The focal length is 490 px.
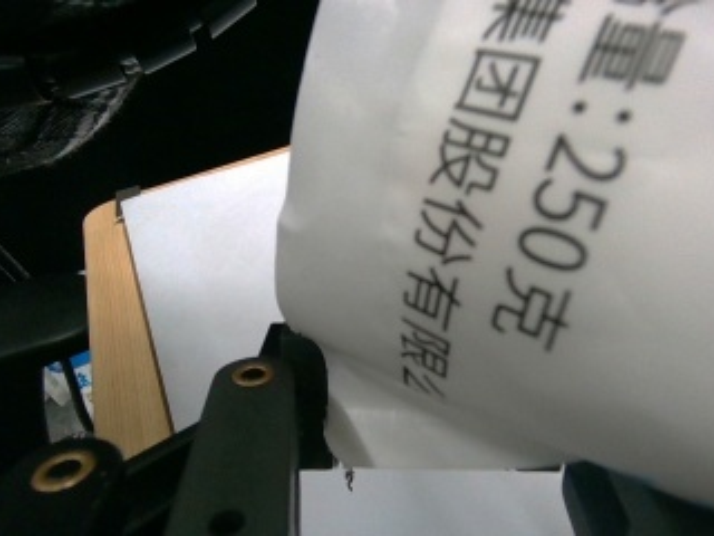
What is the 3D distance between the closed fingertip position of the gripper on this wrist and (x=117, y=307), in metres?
0.252

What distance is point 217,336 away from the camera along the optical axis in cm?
25.3

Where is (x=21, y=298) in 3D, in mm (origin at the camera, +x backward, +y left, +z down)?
(-352, 243, 22)

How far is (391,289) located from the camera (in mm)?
67

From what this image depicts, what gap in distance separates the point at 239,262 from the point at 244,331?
2.41 inches

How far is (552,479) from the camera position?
175 millimetres

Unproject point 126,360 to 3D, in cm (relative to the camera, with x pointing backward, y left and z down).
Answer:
(-27.2, 12.9, 5.2)

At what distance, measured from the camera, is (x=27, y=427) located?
0.357 meters

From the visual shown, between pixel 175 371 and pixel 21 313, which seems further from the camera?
pixel 21 313

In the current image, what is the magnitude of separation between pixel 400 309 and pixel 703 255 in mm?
35

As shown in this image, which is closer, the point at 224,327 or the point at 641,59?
the point at 641,59

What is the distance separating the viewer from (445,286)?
6.1 centimetres

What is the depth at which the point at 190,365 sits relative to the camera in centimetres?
24.1

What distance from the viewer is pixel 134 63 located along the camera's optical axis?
0.262ft

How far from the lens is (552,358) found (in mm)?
55

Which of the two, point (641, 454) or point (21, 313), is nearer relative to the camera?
point (641, 454)

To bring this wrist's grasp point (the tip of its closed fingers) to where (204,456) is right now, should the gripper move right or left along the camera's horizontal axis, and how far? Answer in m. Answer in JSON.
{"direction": "left", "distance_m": 0.029}

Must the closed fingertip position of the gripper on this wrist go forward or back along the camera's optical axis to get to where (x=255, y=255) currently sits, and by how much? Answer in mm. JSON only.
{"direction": "forward", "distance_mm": 191}

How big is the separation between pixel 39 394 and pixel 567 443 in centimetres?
39.1

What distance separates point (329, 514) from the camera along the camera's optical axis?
174 mm

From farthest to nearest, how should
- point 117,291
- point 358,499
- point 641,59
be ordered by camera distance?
point 117,291, point 358,499, point 641,59

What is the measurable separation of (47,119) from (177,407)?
0.513 feet

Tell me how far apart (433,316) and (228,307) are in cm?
22.2

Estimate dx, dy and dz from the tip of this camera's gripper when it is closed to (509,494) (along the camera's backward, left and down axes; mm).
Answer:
(-61, -45, 73)

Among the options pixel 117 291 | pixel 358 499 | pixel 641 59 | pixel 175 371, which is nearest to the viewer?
pixel 641 59

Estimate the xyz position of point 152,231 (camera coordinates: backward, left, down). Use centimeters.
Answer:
(-34.2, 14.3, -2.6)
